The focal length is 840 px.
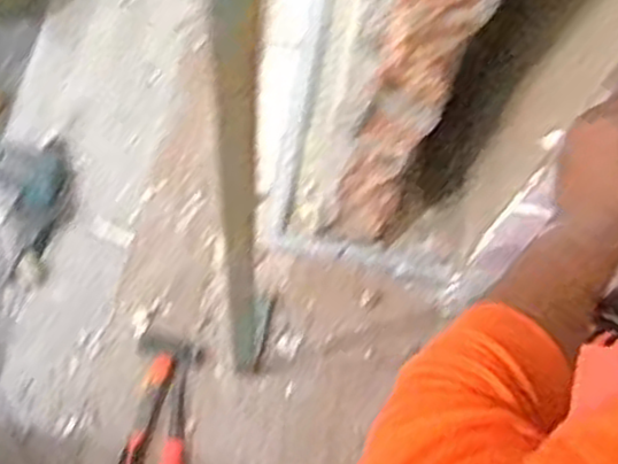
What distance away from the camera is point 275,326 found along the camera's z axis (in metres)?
1.474

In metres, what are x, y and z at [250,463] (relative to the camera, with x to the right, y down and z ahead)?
(-0.100, 0.390, 1.416)

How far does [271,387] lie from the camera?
146.1 centimetres

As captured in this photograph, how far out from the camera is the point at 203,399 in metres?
1.445

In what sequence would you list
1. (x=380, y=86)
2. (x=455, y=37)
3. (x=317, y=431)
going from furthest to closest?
(x=317, y=431) > (x=380, y=86) > (x=455, y=37)

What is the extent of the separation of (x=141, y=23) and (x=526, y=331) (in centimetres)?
131.9

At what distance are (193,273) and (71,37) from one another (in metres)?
0.525

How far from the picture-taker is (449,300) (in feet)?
4.922

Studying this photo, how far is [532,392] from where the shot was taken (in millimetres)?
508

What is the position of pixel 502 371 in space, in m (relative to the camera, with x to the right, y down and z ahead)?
(0.110, 0.081, 0.503)

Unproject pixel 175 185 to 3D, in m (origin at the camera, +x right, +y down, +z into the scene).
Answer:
(-0.259, -0.089, 1.598)

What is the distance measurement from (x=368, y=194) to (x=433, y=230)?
24.2 cm

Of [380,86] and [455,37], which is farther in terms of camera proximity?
[380,86]

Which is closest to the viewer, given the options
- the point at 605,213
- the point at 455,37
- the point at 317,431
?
the point at 605,213

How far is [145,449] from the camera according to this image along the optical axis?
141.4 cm

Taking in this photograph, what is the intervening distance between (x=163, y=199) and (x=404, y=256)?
1.514ft

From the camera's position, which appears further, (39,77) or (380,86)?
(39,77)

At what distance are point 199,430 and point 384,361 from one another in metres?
0.341

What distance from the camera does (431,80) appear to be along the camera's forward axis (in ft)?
3.857

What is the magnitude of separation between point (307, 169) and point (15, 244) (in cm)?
56.6

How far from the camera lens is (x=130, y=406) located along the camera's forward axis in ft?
4.698

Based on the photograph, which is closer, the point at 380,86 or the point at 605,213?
the point at 605,213

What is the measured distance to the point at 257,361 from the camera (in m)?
1.458
